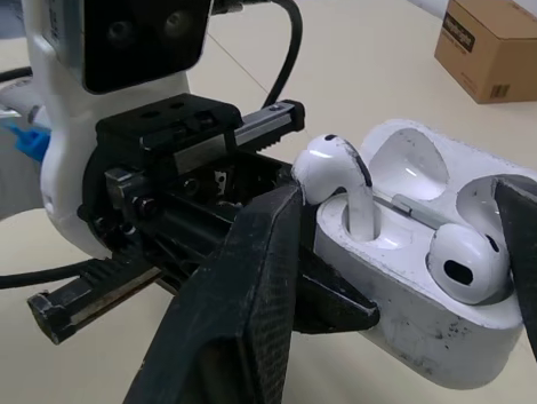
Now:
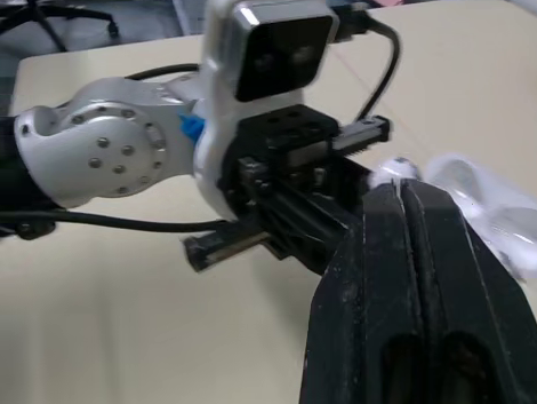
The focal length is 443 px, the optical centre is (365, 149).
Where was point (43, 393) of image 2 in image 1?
out of view
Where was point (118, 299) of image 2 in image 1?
out of view
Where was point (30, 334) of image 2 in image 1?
out of view
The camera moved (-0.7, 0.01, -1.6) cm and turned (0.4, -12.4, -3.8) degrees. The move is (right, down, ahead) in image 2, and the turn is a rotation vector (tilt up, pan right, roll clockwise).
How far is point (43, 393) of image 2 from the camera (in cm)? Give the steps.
Same point in image 1: out of view, so can't triangulate
Depth ≈ 26.0 cm
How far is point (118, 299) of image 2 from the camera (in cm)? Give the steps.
Same point in image 1: out of view, so can't triangulate
Depth ≈ 31.1 cm
